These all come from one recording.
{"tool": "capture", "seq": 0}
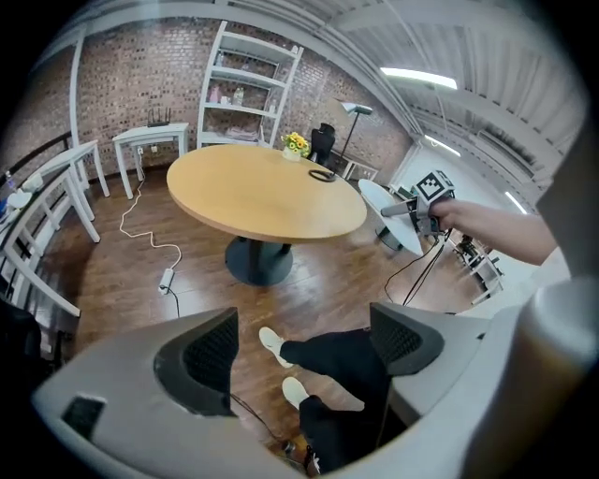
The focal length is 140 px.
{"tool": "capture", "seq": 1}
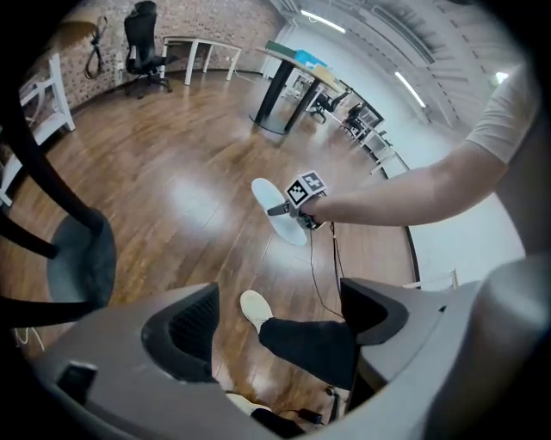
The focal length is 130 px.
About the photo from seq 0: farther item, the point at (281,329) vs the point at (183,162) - The point at (281,329)
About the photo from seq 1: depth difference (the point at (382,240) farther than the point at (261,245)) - 0.72 meters
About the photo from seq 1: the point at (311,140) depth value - 1.72 meters
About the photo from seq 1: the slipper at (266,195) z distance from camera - 0.51 meters
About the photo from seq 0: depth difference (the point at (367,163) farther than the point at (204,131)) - 1.36 meters
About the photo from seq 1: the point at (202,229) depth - 0.58 meters
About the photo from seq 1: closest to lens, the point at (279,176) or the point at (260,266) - The point at (260,266)
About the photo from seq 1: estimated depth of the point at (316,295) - 0.69 meters
